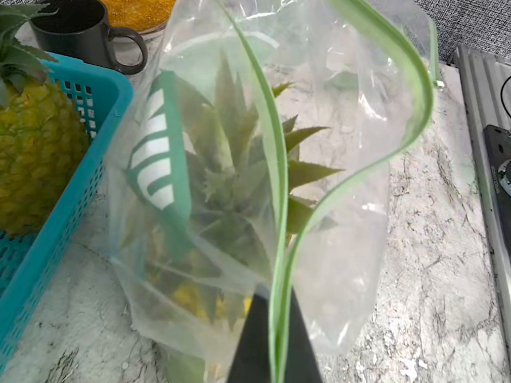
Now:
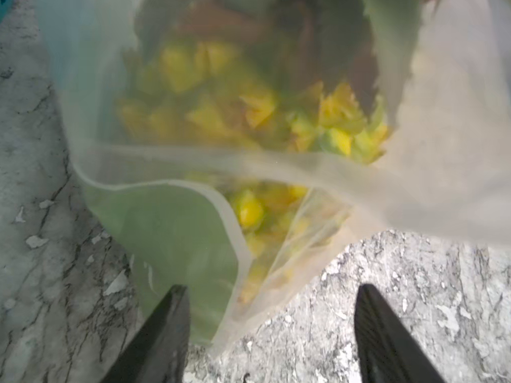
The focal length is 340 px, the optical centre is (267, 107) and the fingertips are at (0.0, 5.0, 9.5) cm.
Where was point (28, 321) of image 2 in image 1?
[135, 376]
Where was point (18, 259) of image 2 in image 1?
[127, 338]
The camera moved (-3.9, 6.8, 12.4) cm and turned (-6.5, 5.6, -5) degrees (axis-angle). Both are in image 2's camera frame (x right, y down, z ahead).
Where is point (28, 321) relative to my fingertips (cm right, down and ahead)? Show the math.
Same point in image 1: (135, 376)
Lens distortion: small
Corrected for the turn = (135, 376) rotated by (6.5, -5.6, 5) degrees = (86, 315)
Shift in x = 86 - 28 = 58 px
Pixels from centre = 86 - 267 = -181 px
Depth = (focal length * move right - pixels from centre * move ahead) / shift = (340 * (-3.9) - (-181) * 12.4) / 58 = (-1326 - (-2244.4)) / 58 = 918.4 / 58 = 15.8 cm
Right of the camera ≈ -11.3 cm
Down from the camera ≈ 9.4 cm
Offset = (right, down, depth) - fingertips = (-11.3, 9.4, 15.8) - (0.0, 5.0, 9.5) = (-11.3, 4.4, 6.3) cm
Between the fingers? no
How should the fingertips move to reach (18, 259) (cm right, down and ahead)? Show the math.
Same point in image 1: (127, 338)
Lens distortion: small
Corrected for the turn = (127, 338) rotated by (6.5, -5.6, 5) degrees = (79, 281)
Shift in x = 79 - 18 = 61 px
Pixels from centre = 79 - 267 = -188 px
Depth = (focal length * move right - pixels from centre * move ahead) / shift = (340 * (-3.9) - (-188) * 12.4) / 61 = (-1326 - (-2331.2)) / 61 = 1005.2 / 61 = 16.5 cm
Right of the camera ≈ -12.2 cm
Down from the camera ≈ 6.9 cm
Offset = (right, down, depth) - fingertips = (-12.2, 6.9, 16.5) - (0.0, 5.0, 9.5) = (-12.2, 1.9, 7.0) cm
Between the fingers? no
